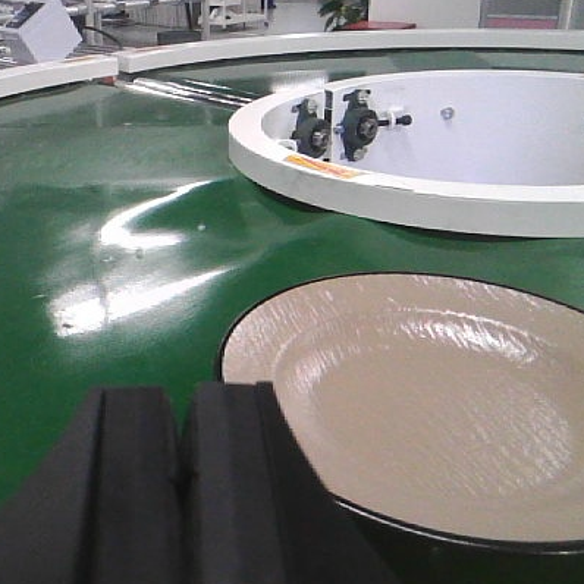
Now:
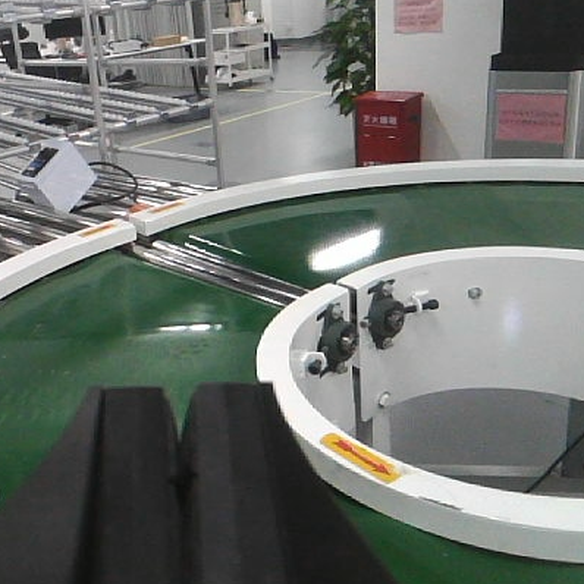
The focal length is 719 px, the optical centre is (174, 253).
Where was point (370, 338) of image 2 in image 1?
[342, 147]
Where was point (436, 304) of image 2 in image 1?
[409, 120]
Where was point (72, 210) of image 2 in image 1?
hidden
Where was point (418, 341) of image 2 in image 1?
[389, 162]
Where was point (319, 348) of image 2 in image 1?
[291, 138]
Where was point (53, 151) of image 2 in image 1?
[39, 5]
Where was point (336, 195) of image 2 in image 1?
[323, 56]
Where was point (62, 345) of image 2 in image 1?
[36, 130]
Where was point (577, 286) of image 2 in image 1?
[547, 105]
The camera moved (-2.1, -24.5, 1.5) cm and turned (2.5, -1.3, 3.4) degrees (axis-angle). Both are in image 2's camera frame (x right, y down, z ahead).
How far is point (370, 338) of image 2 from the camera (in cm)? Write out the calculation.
In image 1: (342, 147)
Lens distortion: small
With the camera's turn undone = (342, 147) rotated by (-2.5, 1.3, -3.4) degrees = (353, 168)
Shift in y = 168 - 338 = -170 px
Pixels from centre = 168 - 253 = -85 px
Depth = (focal length × move down - pixels from centre × move ahead) / shift = (719 × (-24.5) - (-85) × 1.5) / (-170) = (-17615.5 - (-127.5)) / (-170) = -17488 / (-170) = 102.9 cm
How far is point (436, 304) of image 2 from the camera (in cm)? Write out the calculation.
In image 1: (409, 120)
Lens distortion: small
With the camera's turn undone = (409, 120) rotated by (-2.5, 1.3, -3.4) degrees = (418, 137)
Shift in y = 137 - 304 = -167 px
Pixels from centre = 137 - 253 = -116 px
Depth = (focal length × move down - pixels from centre × move ahead) / shift = (719 × (-24.5) - (-116) × 1.5) / (-167) = (-17615.5 - (-174)) / (-167) = -17441.5 / (-167) = 104.4 cm
